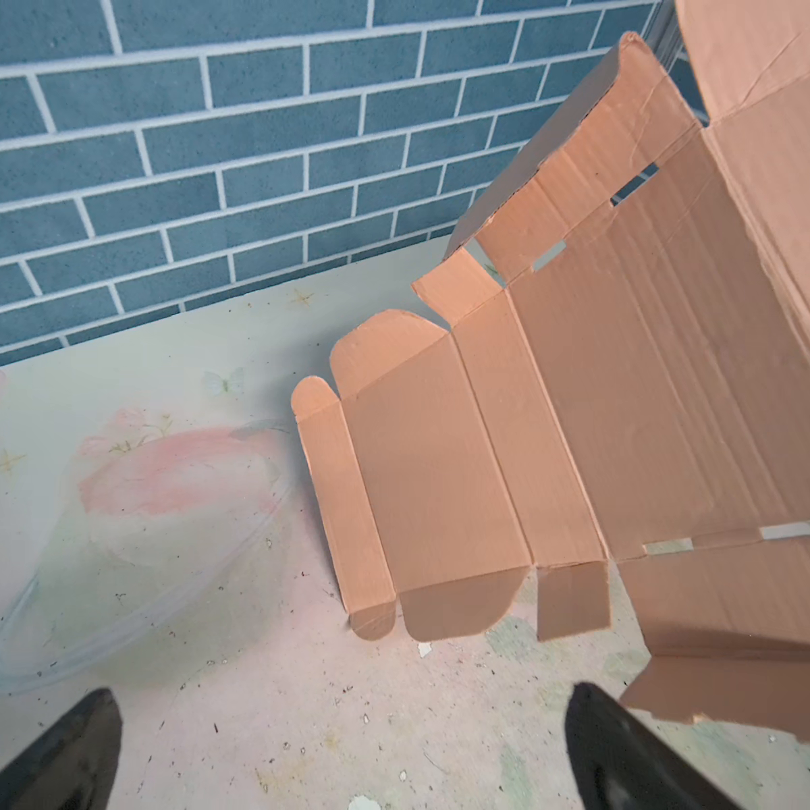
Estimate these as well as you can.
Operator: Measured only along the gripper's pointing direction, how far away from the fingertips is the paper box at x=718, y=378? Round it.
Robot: ~11 cm
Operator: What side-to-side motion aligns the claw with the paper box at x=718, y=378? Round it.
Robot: 16 cm to the right
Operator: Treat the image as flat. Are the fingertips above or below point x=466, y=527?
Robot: below
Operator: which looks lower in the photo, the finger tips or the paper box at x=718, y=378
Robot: the finger tips
